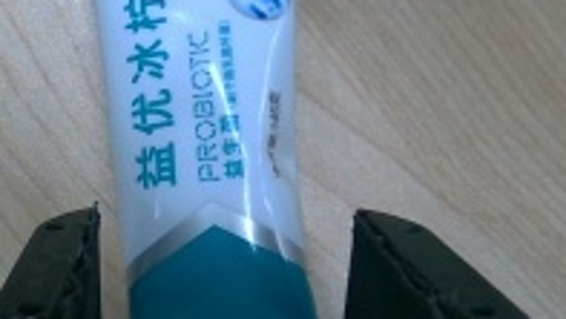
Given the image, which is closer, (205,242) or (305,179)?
(205,242)

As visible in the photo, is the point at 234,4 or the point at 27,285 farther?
the point at 234,4

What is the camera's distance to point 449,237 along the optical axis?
0.455 feet

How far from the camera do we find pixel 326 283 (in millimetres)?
133

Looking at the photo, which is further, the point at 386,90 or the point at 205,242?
the point at 386,90

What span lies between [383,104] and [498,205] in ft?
0.106

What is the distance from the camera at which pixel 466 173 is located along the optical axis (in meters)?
0.141

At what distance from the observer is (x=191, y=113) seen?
11.3 centimetres

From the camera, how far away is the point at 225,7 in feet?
0.388

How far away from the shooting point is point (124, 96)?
0.378 ft

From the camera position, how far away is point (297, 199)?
0.119m

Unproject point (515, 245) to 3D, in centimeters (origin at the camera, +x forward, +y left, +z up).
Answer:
(14.1, -4.8, -1.9)

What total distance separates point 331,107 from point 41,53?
0.063m

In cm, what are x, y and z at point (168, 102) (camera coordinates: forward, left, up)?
(11.4, 2.1, 1.0)

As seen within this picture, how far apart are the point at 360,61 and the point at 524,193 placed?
4.4 centimetres

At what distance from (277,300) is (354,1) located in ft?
0.224

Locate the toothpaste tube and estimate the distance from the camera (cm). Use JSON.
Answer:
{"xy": [216, 231], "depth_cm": 10.9}

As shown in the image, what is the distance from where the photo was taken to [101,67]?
12.0cm
